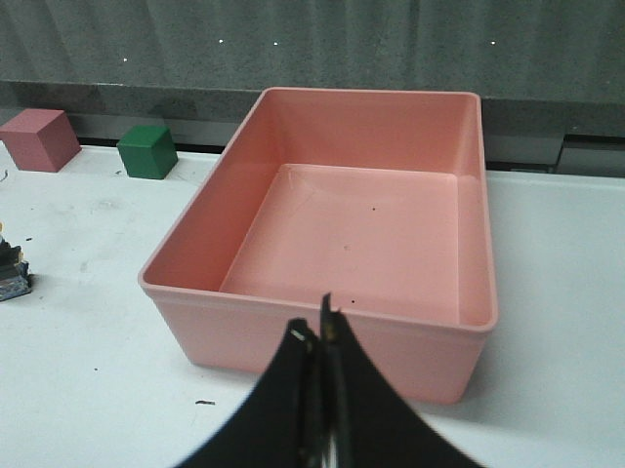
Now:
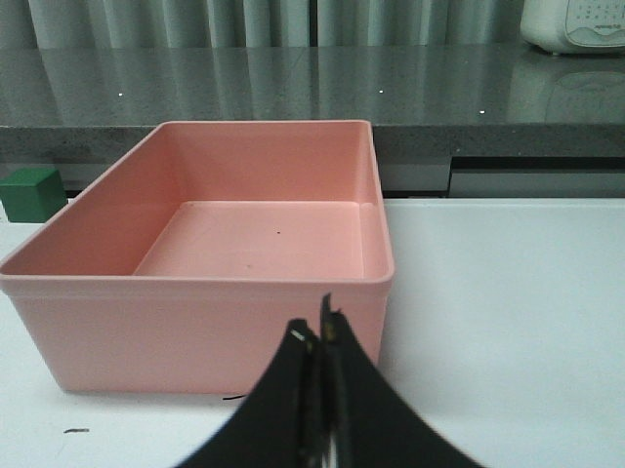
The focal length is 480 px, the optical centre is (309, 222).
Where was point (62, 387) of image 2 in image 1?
[190, 360]
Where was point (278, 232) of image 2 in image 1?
[374, 207]
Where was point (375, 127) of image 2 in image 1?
[484, 99]
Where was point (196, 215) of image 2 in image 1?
[294, 182]
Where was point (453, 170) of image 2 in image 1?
[565, 144]
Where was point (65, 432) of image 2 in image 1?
[196, 403]
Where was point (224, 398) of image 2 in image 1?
hidden
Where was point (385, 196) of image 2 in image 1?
[487, 170]
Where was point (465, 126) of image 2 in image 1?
[587, 102]
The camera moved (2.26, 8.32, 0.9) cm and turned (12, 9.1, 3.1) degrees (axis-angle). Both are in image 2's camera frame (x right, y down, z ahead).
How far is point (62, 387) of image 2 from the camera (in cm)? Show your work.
Match in image 1: (190, 360)
Lens distortion: small
With the camera's turn undone = (190, 360) rotated by (-12, -9.1, -3.1) degrees = (101, 499)
Disparity in y = 499 - 387 = 112 px
Pixels from centre = 499 - 222 = 277 px
Depth = (focal length × move down - pixels from centre × move ahead) / disparity = (480 × 8.32 - 277 × 0.9) / 112 = (3993.6 - 249.3) / 112 = 3744.3 / 112 = 33.4 cm
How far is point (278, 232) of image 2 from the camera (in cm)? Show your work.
Match in image 1: (374, 207)
Lens distortion: small
With the camera's turn undone = (374, 207) rotated by (-12, -9.1, -3.1) degrees = (299, 307)
Disparity in y = 307 - 232 = 75 px
Pixels from centre = 307 - 222 = 85 px
Depth = (focal length × move down - pixels from centre × move ahead) / disparity = (480 × 8.32 - 85 × 0.9) / 75 = (3993.6 - 76.5) / 75 = 3917.1 / 75 = 52.2 cm
